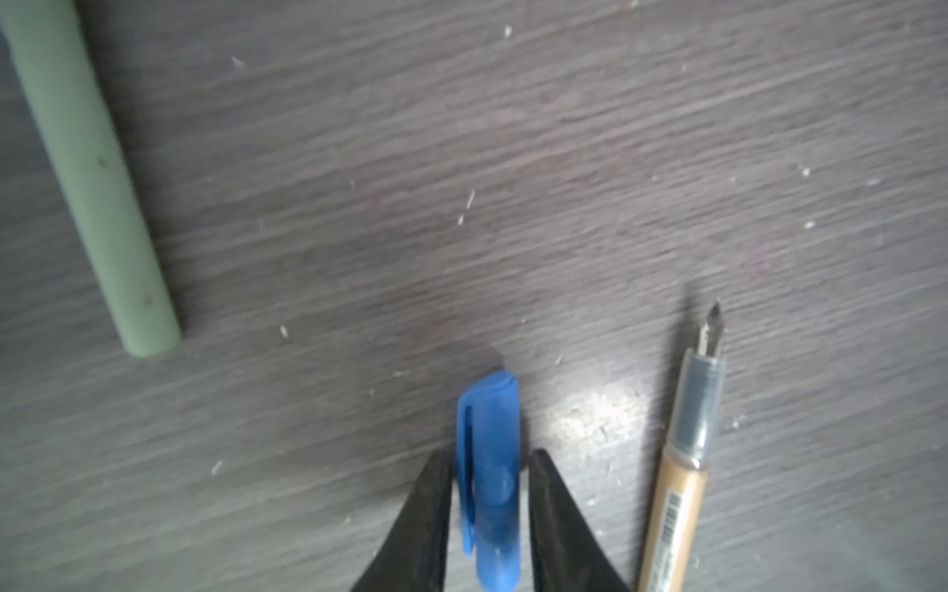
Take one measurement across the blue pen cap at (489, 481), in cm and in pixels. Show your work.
Actual span ~ 1.8 cm
Endpoints: (458, 481), (519, 481)
Span in pixels = 519 - 458 = 61 px
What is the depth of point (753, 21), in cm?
8.8
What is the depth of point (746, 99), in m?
0.091
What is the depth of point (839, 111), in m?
0.093
